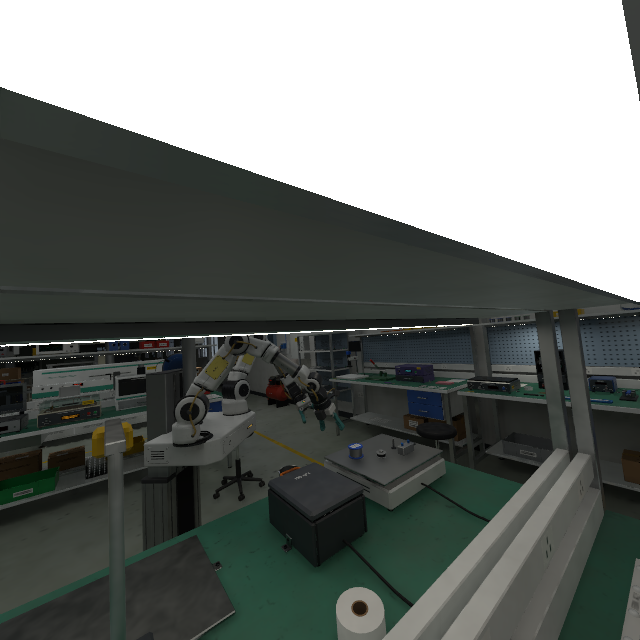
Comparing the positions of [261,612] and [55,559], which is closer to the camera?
[261,612]

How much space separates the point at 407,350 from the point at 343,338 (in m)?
1.297

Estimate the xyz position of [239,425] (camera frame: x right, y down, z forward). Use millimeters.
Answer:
(-323, 424, 1114)

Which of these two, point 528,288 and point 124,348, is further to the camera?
point 124,348

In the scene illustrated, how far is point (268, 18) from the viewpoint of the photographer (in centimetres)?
1.8

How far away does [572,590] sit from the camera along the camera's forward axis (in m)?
0.565

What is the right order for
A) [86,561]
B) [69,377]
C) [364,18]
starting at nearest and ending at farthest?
[364,18], [86,561], [69,377]

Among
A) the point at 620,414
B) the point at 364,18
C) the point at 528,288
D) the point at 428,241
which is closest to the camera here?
the point at 364,18

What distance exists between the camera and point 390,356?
4.120 m

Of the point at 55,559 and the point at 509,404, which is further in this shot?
the point at 509,404

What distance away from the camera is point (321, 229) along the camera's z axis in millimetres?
109

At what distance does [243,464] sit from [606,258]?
147.74 inches

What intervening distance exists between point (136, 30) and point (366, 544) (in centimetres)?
97.6

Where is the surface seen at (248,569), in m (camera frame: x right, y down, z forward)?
(-0.180, 0.627, 0.697)

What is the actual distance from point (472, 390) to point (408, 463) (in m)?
1.928

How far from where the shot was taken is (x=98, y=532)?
7.213 feet

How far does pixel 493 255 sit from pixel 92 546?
3105 mm

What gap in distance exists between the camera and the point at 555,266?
104 millimetres

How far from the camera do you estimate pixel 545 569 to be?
1.694 ft

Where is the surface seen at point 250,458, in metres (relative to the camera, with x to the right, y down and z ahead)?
(-0.860, 1.714, 3.435)

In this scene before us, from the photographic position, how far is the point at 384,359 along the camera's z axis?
4.209 meters

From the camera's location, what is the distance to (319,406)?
102.1 cm

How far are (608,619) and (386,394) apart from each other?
12.379 ft
